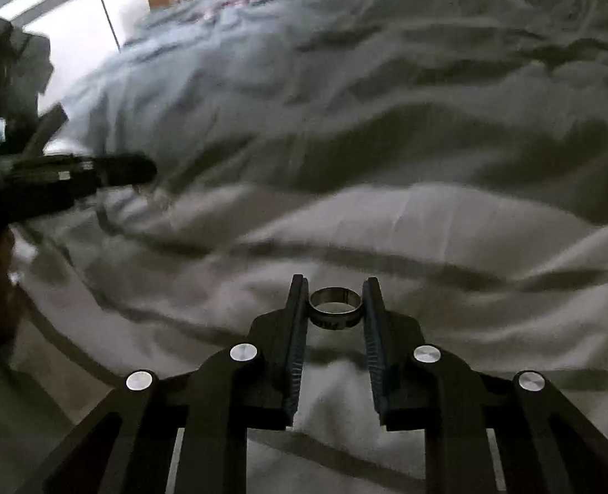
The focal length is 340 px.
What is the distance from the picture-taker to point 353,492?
0.106 m

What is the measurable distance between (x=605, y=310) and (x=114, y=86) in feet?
1.419

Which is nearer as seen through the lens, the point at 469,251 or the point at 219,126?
the point at 469,251

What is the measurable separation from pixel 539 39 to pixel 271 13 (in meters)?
0.409

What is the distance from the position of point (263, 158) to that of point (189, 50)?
0.266m

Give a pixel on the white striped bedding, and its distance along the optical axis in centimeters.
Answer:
(504, 269), 13.5 centimeters

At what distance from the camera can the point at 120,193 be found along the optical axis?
0.852 ft

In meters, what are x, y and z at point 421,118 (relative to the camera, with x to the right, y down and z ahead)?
(0.069, -0.075, 0.185)

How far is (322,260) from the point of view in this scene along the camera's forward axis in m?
0.160

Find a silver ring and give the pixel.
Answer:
(336, 306)

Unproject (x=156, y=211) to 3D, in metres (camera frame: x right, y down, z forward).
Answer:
(-0.109, -0.023, 0.236)

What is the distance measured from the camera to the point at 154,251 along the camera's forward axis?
0.215 m

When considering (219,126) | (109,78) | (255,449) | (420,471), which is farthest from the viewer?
(109,78)

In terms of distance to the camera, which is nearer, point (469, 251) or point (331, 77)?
point (469, 251)

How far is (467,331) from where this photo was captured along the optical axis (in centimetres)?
12.8

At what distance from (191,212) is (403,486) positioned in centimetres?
19.2

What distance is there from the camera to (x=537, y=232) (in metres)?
0.139

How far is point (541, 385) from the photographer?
0.201ft

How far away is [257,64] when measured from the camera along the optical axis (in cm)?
34.9
